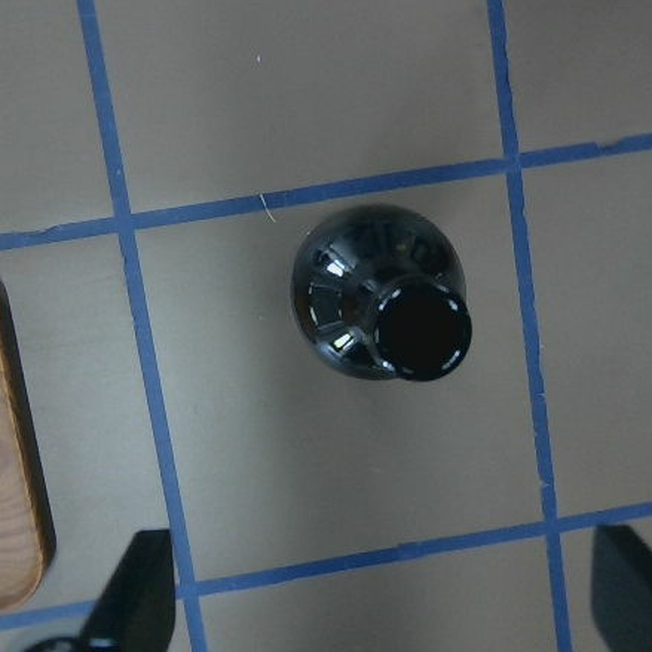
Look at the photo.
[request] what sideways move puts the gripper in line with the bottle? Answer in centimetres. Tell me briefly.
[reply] Probably 0.8 cm to the right.
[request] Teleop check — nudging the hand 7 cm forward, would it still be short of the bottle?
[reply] no
